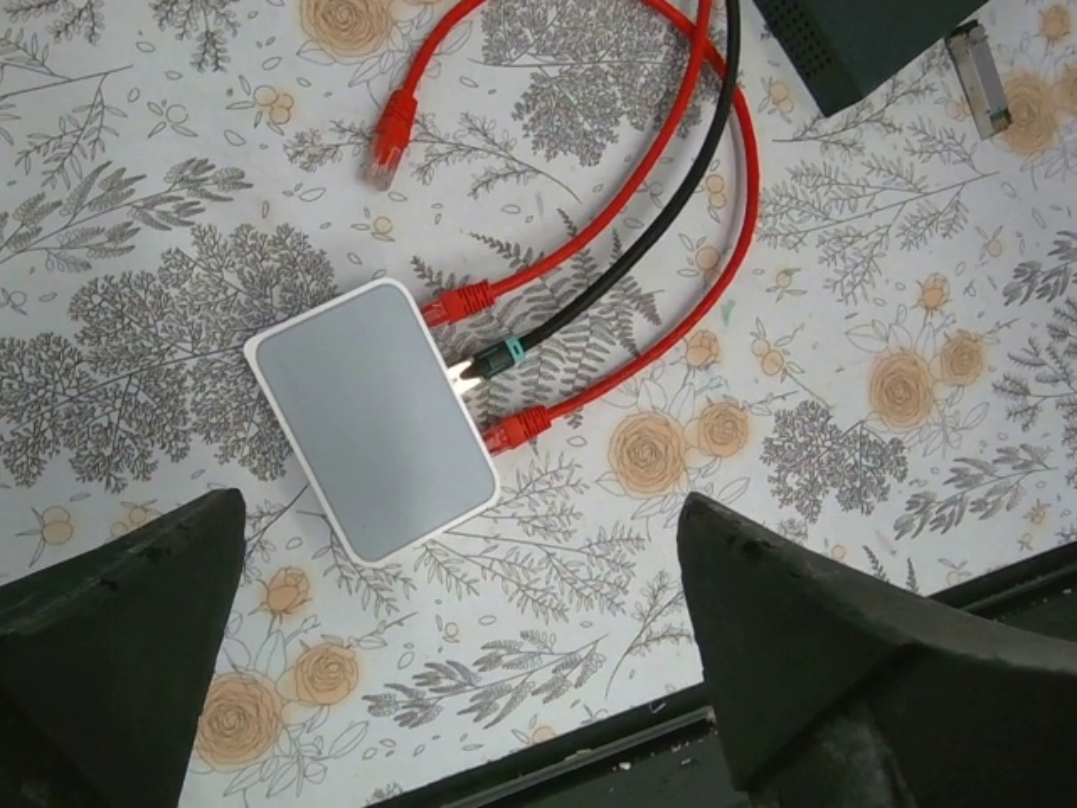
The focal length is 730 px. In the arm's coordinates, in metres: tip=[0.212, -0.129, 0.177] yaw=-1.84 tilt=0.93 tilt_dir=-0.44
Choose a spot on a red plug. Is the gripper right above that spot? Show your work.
Red plug: pixel (396, 122)
Going straight down, the gripper lands at: (378, 470)
Error right in the picture ≈ 0.007 m
Error up in the picture ≈ 0.145 m
Picture right, in the arm's axes = (cos(yaw), sin(yaw)) = (cos(-1.84), sin(-1.84)) = (-0.266, -0.964)
Picture up, in the arm's axes = (-sin(yaw), cos(yaw)) = (0.964, -0.266)
Move = error right × picture right + error up × picture up = 0.007 × (-0.266, -0.964) + 0.145 × (0.964, -0.266) = (0.138, -0.045) m
New position = tip + move = (0.212, -0.129) + (0.138, -0.045) = (0.350, -0.174) m
Length of the move = √(0.138² + (-0.045)²) = 0.145 m
Lined up (within 0.02 m)? 0.145 ≥ 0.02, so no
